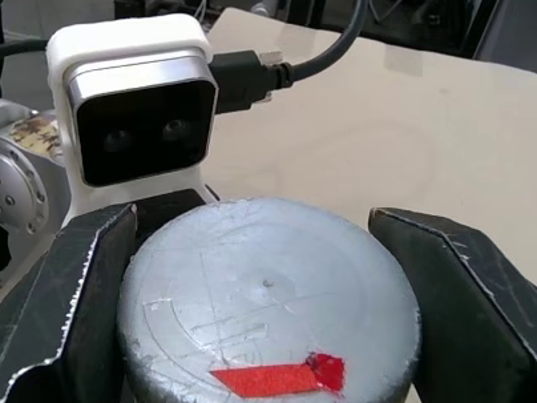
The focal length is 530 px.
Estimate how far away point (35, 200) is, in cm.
25.9
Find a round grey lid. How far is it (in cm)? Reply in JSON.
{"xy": [249, 282], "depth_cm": 7.9}
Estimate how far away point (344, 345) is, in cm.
7.1
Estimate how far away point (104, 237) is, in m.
0.079
